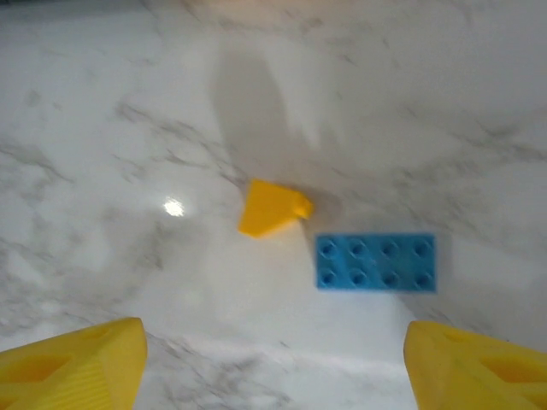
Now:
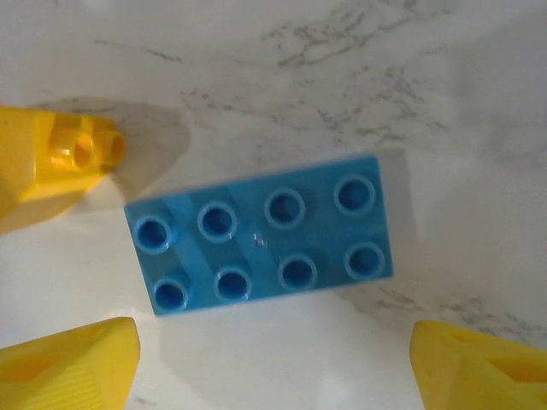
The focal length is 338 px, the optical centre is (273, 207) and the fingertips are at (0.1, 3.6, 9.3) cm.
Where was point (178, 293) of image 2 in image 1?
[332, 278]
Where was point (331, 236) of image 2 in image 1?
[408, 266]
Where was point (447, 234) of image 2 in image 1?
[471, 282]
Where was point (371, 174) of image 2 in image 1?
[431, 242]
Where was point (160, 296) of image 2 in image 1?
[324, 278]
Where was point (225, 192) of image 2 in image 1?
[361, 237]
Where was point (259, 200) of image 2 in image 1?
[377, 244]
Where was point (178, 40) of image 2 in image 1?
[346, 166]
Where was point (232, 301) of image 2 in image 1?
[357, 287]
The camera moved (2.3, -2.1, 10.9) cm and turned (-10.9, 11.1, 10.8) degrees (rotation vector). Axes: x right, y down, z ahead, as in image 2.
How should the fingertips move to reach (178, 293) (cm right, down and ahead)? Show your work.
Match in image 1: (332, 278)
Lens distortion: small
Corrected for the turn = (332, 278) rotated by (10.9, -11.1, -10.8) degrees = (271, 206)
Parallax in x = 271 − 178 = 93 px
Pixels from centre = 271 − 273 = -2 px
Depth = (focal length × move right − pixels from centre × move ahead) ÷ parallax = (338 × 2.3 − (-2) × 10.9) ÷ 93 = (777.4 − (-21.8)) ÷ 93 = 799.2 ÷ 93 = 8.6 cm
Right of the camera = (x − centre x) × depth ÷ focal length = (178 − 273) × 8.6 ÷ 338 = -2.4 cm
Down from the camera = (y − centre y) × depth ÷ focal length = (293 − 207) × 8.6 ÷ 338 = 2.2 cm
Offset = (right, down, depth) − fingertips = (-2.4, 2.2, 8.6) − (0.1, 3.6, 9.3) = (-2.5, -1.4, -0.7) cm
Would the fingertips close on that exact spot? maybe
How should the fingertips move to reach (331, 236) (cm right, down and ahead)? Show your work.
Match in image 1: (408, 266)
Lens distortion: small
Corrected for the turn = (408, 266) rotated by (10.9, -11.1, -10.8) degrees = (338, 181)
Parallax in y = 181 − 236 = -55 px
Pixels from centre = 181 − 207 = -26 px
Depth = (focal length × move down − pixels from centre × move ahead) ÷ parallax = (338 × (-2.1) − (-26) × 10.9) ÷ (-55) = (-709.8 − (-283.4)) ÷ (-55) = -426.4 ÷ (-55) = 7.8 cm
Right of the camera = (x − centre x) × depth ÷ focal length = (331 − 273) × 7.8 ÷ 338 = 1.3 cm
Down from the camera = (y − centre y) × depth ÷ focal length = (236 − 207) × 7.8 ÷ 338 = 0.7 cm
Offset = (right, down, depth) − fingertips = (1.3, 0.7, 7.8) − (0.1, 3.6, 9.3) = (1.2, -2.9, -1.5) cm
Would the fingertips close on that exact spot? no
